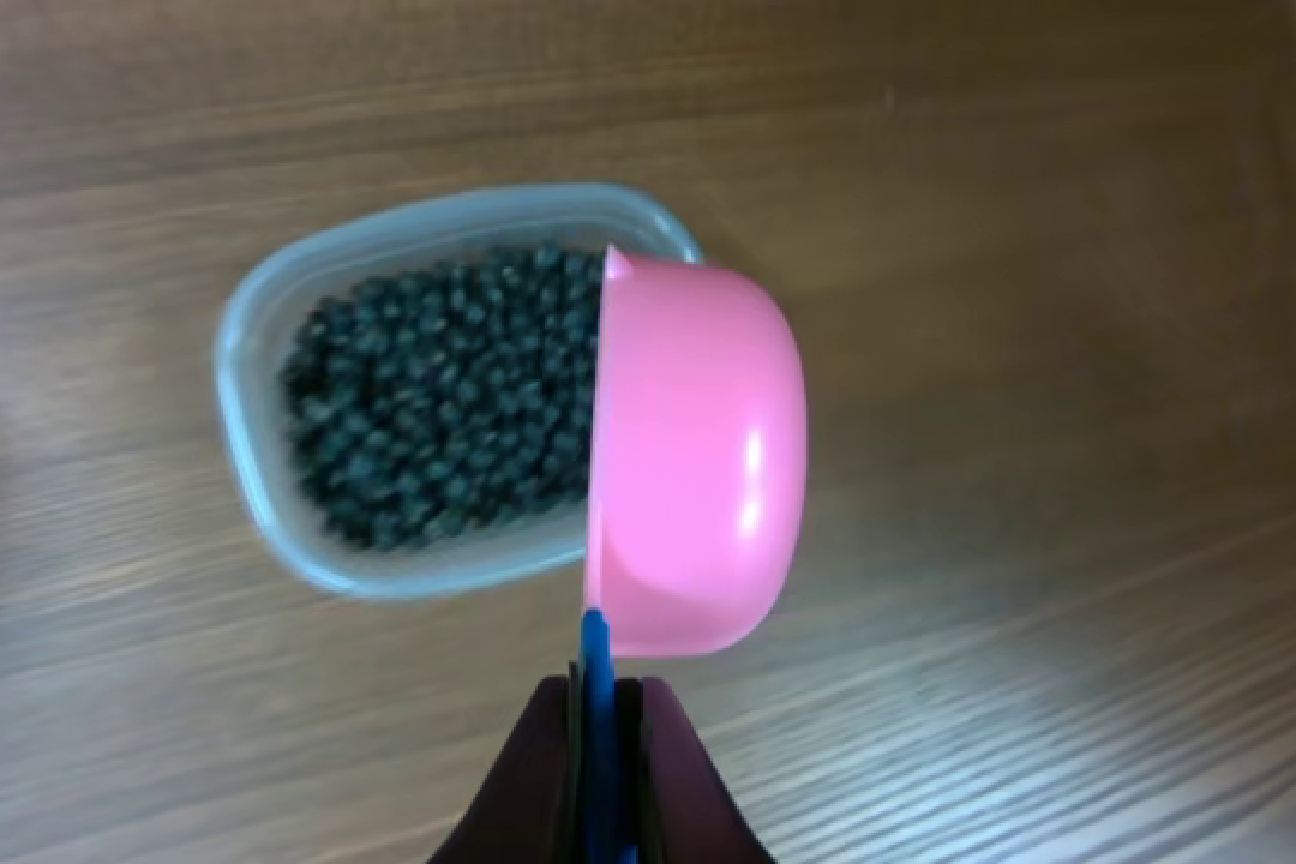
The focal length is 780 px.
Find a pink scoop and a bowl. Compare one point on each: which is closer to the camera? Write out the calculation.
Pink scoop: pixel (697, 490), depth ~ 10.2 cm
Bowl: pixel (579, 214), depth ~ 26.4 cm
Comparison: 10.2 < 26.4
Answer: pink scoop
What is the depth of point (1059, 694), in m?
0.372
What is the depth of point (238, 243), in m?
0.302
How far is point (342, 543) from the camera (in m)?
0.248
